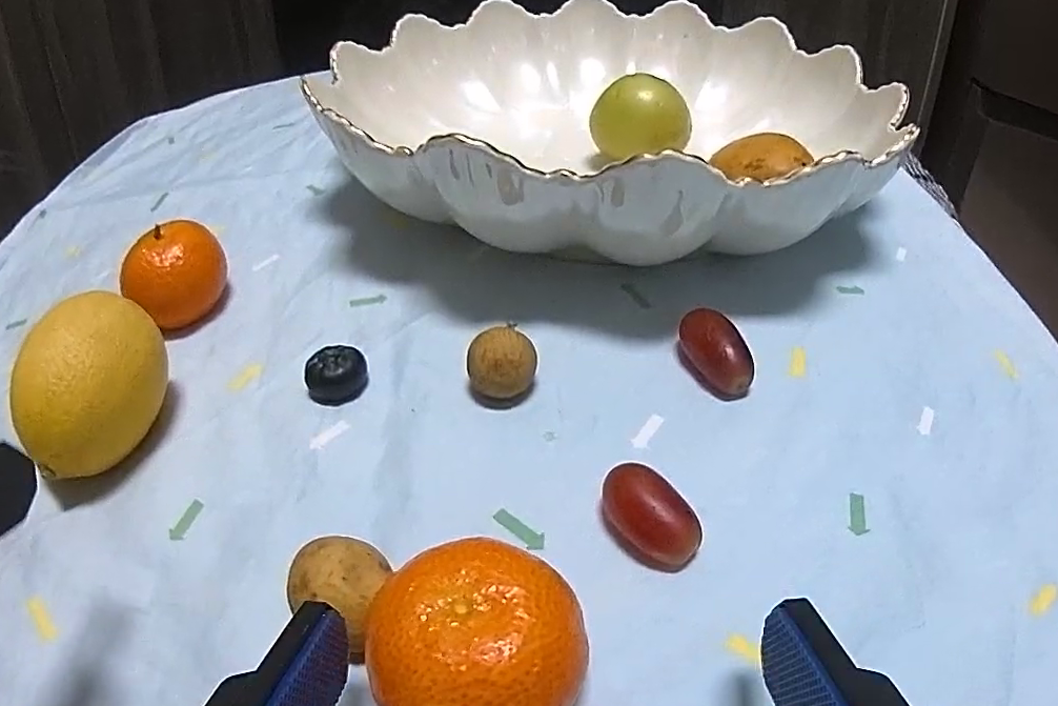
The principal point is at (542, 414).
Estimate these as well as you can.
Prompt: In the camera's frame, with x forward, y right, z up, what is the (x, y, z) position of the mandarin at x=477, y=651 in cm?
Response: (10.9, -1.4, -3.9)

